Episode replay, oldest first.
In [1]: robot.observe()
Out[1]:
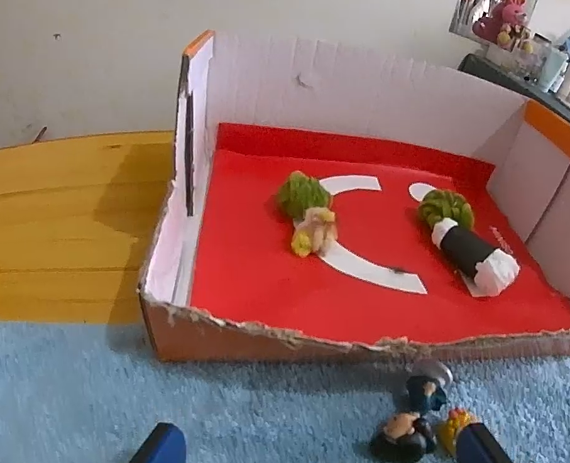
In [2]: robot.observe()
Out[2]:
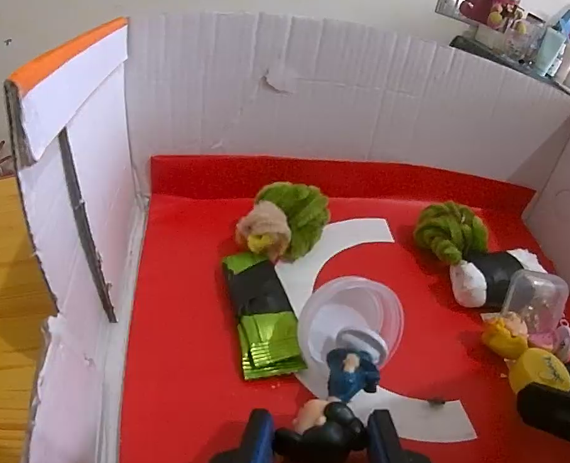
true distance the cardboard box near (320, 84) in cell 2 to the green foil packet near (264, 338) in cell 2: 0.132m
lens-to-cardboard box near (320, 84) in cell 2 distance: 0.194m
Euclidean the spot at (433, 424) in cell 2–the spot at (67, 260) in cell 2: 0.148m
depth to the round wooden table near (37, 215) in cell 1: 0.259m
